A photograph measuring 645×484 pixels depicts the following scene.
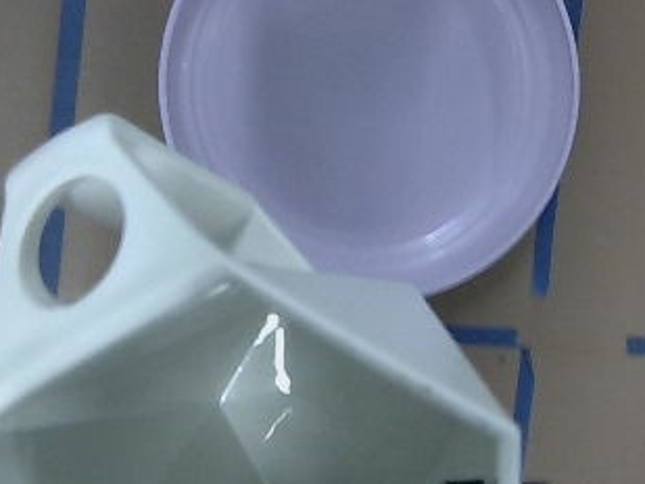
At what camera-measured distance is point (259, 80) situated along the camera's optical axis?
0.450 metres

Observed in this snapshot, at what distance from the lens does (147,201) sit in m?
0.167

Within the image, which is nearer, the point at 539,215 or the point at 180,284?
the point at 180,284

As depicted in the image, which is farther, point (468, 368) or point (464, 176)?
point (464, 176)

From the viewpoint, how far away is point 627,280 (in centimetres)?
50.8

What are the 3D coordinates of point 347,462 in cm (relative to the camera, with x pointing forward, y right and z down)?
(21.2, 0.6, 4.7)

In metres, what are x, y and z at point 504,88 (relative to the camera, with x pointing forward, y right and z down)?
(0.471, 0.090, -0.076)

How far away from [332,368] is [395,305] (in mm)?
20

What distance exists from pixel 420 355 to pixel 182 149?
11.24 inches

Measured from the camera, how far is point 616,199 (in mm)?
499

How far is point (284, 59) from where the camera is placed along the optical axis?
452mm

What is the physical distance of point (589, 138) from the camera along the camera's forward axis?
0.490 metres

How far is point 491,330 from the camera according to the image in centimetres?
49.7

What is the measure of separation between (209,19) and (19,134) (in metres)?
0.097

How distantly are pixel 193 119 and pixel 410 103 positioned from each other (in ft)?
0.343

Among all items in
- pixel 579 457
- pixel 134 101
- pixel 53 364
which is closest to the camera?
pixel 53 364

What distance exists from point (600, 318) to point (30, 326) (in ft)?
1.313

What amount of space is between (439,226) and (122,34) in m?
0.174

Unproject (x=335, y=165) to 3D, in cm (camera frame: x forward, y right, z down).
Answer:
(46.4, 0.6, -3.7)

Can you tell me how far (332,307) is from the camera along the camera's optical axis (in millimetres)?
170

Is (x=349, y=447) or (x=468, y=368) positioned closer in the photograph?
(x=468, y=368)

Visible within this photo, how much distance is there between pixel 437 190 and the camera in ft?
1.558

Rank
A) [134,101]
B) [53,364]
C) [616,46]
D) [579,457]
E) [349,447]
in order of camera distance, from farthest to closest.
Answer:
[579,457]
[616,46]
[134,101]
[349,447]
[53,364]
